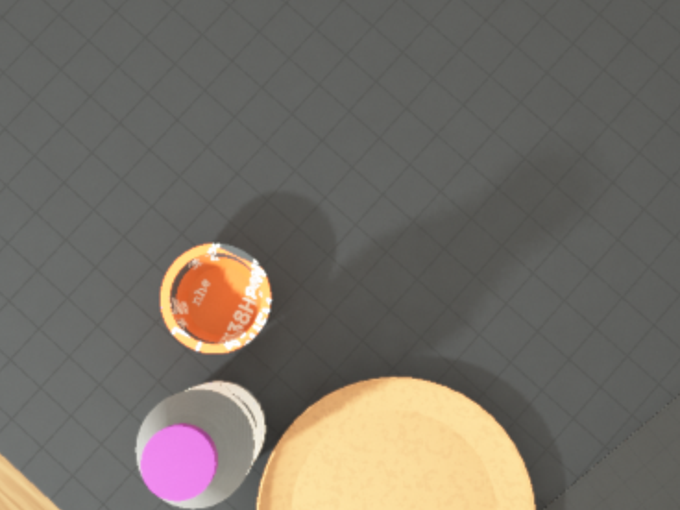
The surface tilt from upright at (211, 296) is 90 degrees.
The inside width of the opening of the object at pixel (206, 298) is 5 cm.
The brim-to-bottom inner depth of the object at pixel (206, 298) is 4 cm.
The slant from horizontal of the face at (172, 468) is 0 degrees.
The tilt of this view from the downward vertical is 6 degrees.
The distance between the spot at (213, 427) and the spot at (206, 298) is 15 cm.
